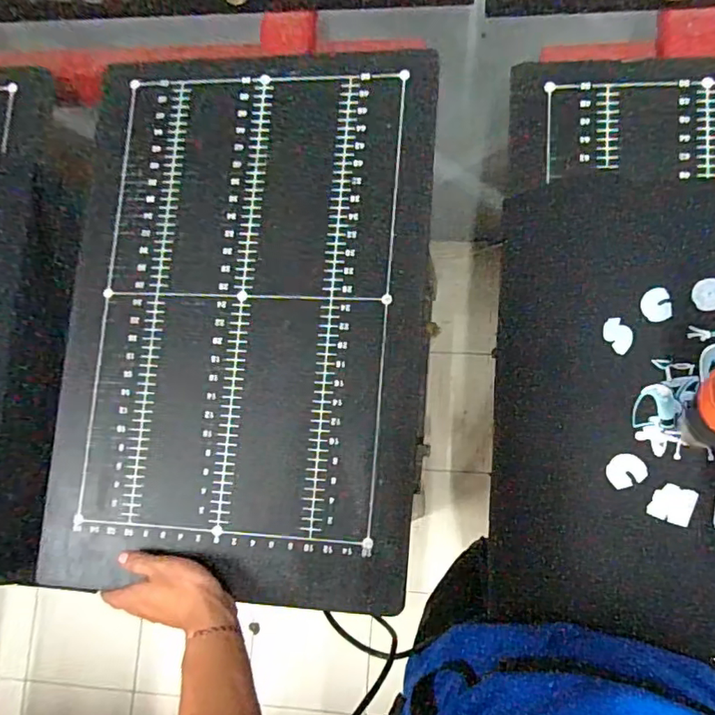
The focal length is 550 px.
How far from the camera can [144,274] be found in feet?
2.208

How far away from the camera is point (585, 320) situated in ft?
1.762

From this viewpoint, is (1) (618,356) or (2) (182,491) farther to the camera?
(2) (182,491)

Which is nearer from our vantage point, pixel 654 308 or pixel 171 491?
pixel 654 308

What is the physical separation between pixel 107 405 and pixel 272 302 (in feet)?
0.712

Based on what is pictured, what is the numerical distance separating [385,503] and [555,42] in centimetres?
75.2

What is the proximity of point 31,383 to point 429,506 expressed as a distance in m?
0.909

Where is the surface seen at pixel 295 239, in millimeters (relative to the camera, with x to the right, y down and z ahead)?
(-64, -126, 650)

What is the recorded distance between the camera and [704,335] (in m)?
0.504

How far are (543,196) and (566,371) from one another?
0.617 feet

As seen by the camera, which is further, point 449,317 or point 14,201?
point 449,317

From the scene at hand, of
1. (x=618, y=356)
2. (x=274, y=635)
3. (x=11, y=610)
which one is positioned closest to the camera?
(x=618, y=356)

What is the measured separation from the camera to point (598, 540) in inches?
19.19

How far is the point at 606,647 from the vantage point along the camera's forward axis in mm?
425

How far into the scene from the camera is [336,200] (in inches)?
24.76

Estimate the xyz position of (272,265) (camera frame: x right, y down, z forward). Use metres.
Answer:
(-0.088, -0.096, 0.643)

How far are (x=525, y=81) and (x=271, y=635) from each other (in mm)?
1387

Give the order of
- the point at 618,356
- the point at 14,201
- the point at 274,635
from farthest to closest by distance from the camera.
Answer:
the point at 274,635
the point at 14,201
the point at 618,356

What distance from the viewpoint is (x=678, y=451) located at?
484 millimetres

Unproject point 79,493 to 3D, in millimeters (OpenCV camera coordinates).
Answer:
(-299, 154, 638)

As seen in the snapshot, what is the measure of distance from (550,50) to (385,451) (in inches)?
27.48

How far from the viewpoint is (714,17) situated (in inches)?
24.64

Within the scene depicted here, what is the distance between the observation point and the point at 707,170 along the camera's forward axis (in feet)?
1.786
